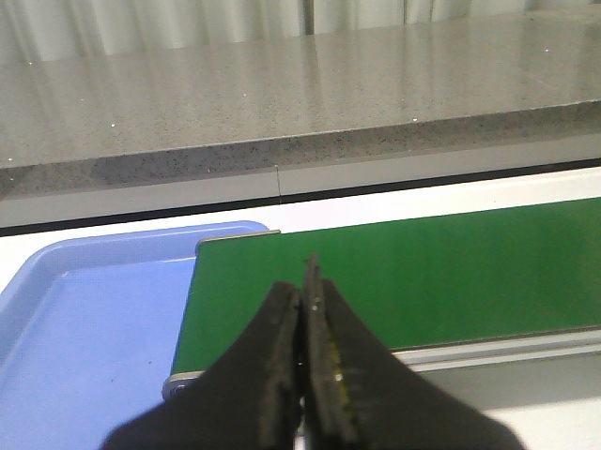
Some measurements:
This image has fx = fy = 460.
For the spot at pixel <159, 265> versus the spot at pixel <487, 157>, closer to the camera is the spot at pixel <159, 265>.
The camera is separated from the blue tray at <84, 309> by 46.7 centimetres.
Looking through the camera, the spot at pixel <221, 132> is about 60.5 centimetres away.
